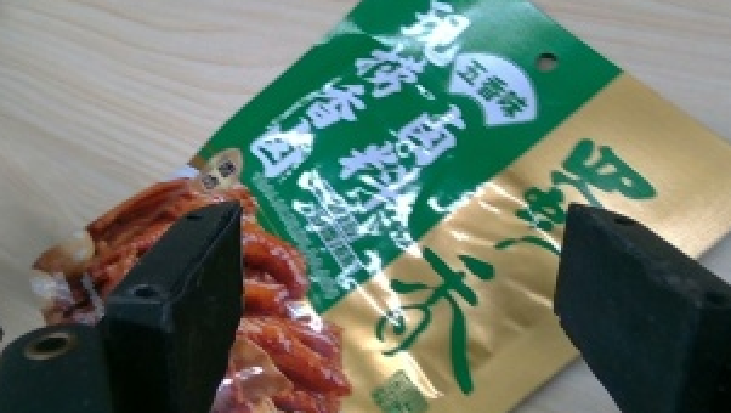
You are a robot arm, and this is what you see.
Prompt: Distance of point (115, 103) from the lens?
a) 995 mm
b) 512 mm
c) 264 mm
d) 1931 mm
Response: c)

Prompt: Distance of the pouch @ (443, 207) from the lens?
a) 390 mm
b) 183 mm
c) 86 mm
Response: b)

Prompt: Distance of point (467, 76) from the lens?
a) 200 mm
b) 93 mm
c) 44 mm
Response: a)

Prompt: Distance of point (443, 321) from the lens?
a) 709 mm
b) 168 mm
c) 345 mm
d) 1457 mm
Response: b)

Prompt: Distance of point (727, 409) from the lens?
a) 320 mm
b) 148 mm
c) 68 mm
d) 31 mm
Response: c)

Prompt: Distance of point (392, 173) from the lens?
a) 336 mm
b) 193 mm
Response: b)

